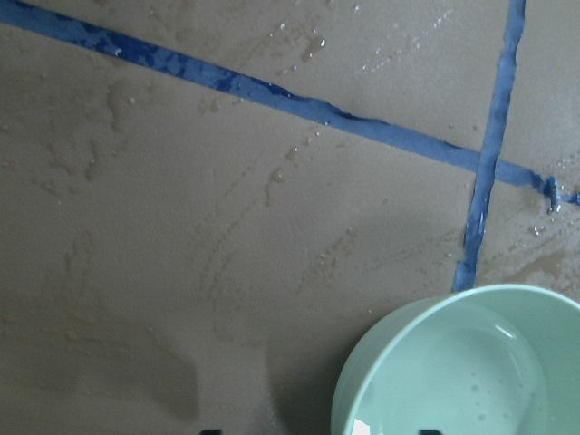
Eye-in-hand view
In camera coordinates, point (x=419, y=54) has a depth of 19.1 cm.
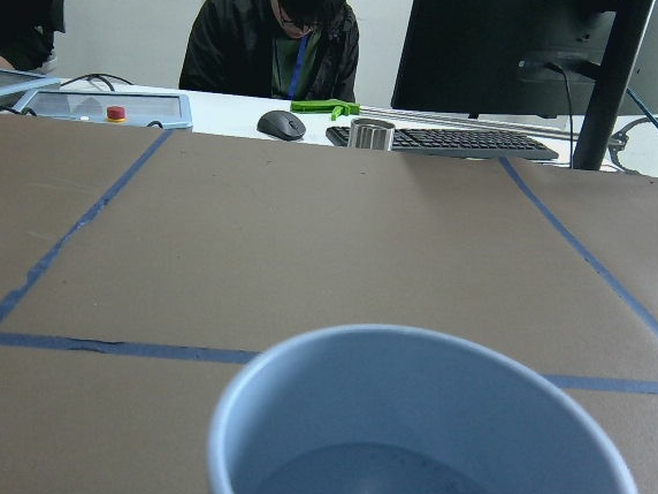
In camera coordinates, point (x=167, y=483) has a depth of 20.9 cm.
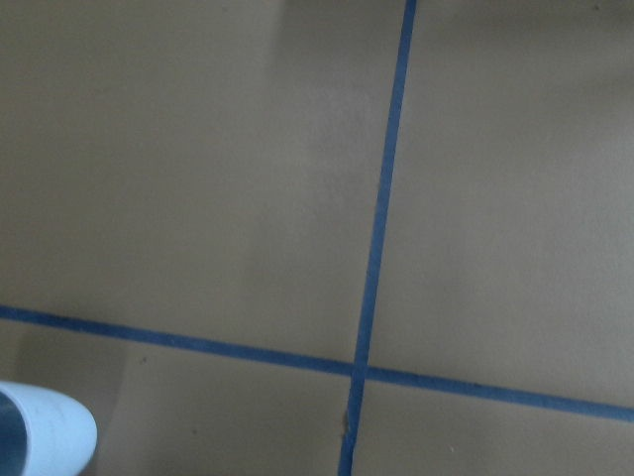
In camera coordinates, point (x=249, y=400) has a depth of 33.4 cm.
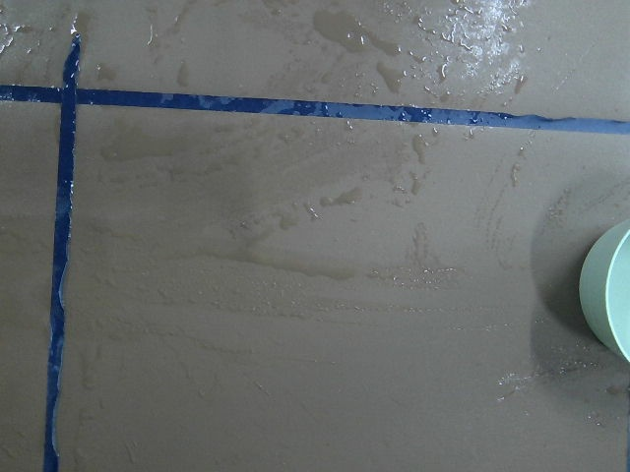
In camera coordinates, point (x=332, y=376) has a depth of 30.9 cm.
